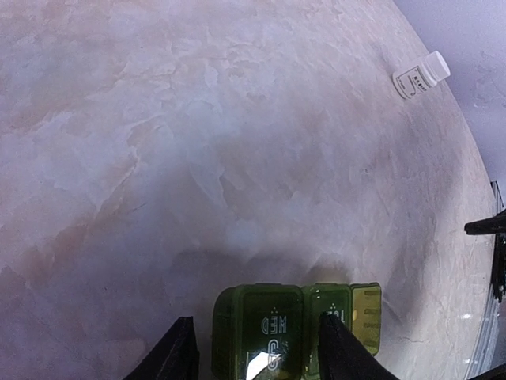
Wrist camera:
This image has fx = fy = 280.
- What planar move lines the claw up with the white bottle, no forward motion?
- Right 16.7 centimeters; up 9.1 centimeters
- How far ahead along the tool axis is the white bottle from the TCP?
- Approx. 19.0 centimeters
